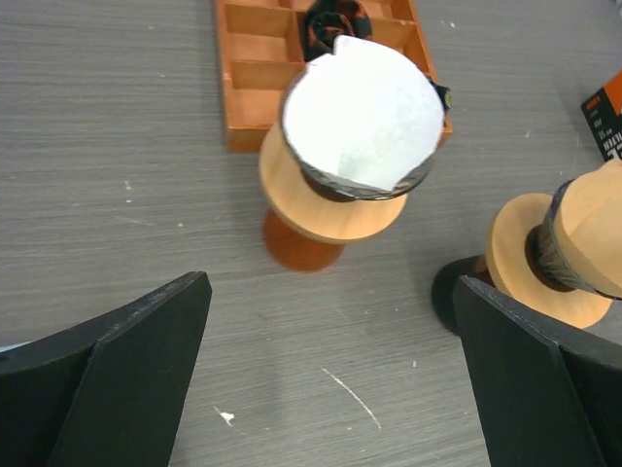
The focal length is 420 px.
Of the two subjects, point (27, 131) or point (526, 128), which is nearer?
point (27, 131)

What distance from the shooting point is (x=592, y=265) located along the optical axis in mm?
253

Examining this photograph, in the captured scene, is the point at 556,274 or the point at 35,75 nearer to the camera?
the point at 556,274

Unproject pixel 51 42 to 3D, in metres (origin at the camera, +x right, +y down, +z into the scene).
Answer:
(-0.285, -0.211, 0.478)

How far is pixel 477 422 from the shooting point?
41.7 centimetres

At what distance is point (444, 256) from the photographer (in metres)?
0.483

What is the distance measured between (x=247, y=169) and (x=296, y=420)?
0.263 metres

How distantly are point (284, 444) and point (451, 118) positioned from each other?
45.0cm

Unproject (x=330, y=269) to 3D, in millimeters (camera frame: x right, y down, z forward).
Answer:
(22, 39, 446)

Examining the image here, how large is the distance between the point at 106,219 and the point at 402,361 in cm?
32.6

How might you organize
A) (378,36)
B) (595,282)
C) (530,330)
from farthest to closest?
(378,36) > (595,282) > (530,330)

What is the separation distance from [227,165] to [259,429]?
0.269 metres

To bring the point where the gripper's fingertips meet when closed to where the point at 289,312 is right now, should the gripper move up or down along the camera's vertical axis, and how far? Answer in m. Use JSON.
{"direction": "down", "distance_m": 0.060}

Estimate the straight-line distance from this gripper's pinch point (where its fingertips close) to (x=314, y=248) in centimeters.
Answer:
27.1

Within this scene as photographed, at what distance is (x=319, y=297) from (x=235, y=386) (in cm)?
11.7

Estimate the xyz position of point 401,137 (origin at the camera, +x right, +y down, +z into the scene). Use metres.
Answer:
(0.057, -0.060, 0.260)

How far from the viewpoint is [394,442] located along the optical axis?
0.395 m

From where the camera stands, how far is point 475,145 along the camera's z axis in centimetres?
55.7

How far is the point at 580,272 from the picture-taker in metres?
0.265

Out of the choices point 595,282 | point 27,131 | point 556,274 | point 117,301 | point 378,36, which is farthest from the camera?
point 378,36

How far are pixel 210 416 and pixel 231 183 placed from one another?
0.232m

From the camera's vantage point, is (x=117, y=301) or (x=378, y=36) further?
(x=378, y=36)

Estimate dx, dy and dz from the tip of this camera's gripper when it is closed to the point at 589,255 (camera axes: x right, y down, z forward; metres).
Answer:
(0.170, -0.005, 0.105)

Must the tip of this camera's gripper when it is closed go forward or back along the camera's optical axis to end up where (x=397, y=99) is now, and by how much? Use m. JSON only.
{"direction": "forward", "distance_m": 0.121}

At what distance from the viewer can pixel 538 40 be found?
0.674 metres

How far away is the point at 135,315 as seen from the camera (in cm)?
10.4

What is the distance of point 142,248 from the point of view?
414 millimetres
